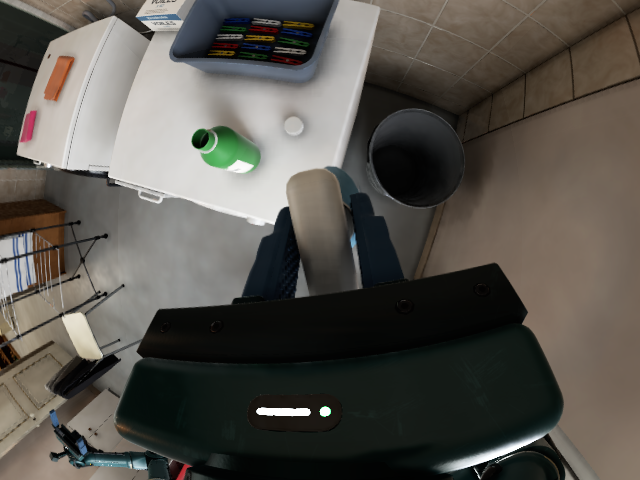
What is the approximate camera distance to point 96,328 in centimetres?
164.1

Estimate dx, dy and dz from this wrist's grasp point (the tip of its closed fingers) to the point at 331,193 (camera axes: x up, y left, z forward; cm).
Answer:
(0.4, -0.1, -4.4)

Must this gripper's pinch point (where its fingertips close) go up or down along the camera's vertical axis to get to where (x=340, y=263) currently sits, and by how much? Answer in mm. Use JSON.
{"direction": "down", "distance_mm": 26}

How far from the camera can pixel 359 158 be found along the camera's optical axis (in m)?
1.292

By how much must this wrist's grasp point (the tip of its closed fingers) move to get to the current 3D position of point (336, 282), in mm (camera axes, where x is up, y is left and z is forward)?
(-34, -4, -38)

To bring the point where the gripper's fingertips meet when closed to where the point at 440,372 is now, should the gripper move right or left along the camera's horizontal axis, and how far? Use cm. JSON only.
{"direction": "right", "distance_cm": 2.0}

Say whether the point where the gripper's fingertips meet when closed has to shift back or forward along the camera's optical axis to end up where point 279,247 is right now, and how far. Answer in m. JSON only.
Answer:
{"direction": "back", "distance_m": 0.036}

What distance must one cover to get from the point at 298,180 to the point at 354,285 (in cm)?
5.4

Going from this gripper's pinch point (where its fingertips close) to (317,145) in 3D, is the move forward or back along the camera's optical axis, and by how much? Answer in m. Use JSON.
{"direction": "forward", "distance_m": 0.330}

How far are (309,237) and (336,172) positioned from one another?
0.427 ft

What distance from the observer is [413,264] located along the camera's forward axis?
1.361 metres

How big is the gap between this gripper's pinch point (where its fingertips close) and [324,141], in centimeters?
37.3

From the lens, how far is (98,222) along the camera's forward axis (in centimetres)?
146.6

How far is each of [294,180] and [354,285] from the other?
0.055m

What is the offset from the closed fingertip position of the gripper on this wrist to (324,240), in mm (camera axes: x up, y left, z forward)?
(-16, 2, -41)

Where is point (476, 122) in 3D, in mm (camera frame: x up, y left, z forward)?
(559, -745, 981)

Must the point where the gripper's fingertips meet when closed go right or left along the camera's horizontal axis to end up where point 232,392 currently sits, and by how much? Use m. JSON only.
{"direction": "left", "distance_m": 0.023}

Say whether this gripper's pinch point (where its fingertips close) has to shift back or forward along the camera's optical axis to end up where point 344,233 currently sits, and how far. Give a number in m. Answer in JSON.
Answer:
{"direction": "back", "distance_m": 0.039}

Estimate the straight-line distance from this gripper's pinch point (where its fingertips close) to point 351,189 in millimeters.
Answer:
79

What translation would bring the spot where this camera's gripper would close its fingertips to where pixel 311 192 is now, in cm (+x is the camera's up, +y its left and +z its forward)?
(0.5, 0.7, -4.5)
